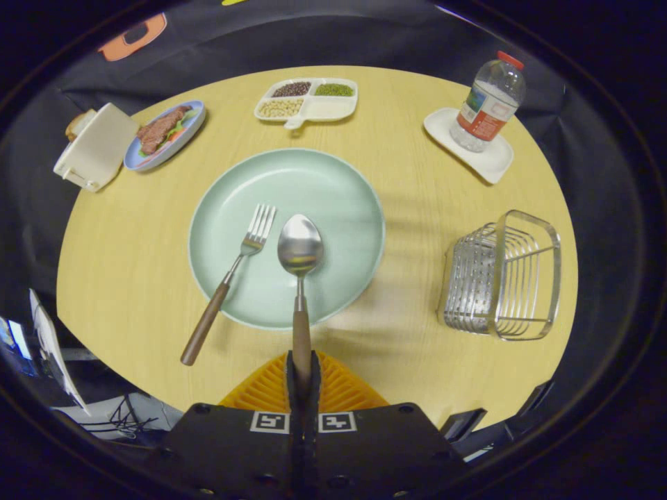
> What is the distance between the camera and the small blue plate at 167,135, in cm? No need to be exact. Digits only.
27
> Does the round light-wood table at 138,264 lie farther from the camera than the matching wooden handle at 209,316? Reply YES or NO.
YES
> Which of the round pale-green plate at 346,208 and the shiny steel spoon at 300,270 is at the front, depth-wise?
shiny steel spoon
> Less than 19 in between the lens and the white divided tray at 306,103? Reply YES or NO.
YES
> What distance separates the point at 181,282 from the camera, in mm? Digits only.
217
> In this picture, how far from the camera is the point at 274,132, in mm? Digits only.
275
